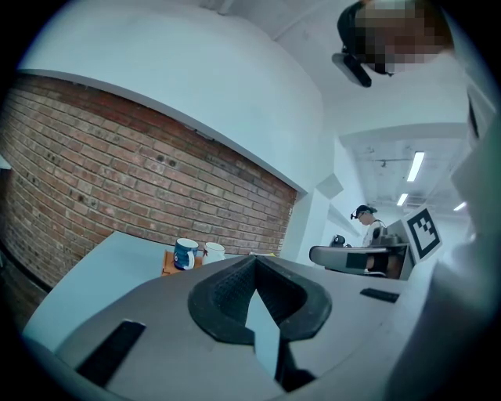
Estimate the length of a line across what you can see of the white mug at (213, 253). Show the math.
True span ≈ 7.0 cm
Edge pixels: (203, 253), (224, 253)
Span in pixels = 224 - 203 = 21 px
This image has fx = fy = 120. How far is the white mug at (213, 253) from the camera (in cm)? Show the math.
Distance = focal length * true span / span in pixels = 120 * 7.0 / 21 = 40.0 cm
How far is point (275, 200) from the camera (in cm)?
98.6
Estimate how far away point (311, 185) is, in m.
1.03
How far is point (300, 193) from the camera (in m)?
1.09
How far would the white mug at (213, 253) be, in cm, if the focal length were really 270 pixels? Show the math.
Distance = focal length * true span / span in pixels = 270 * 7.0 / 21 = 90.0 cm
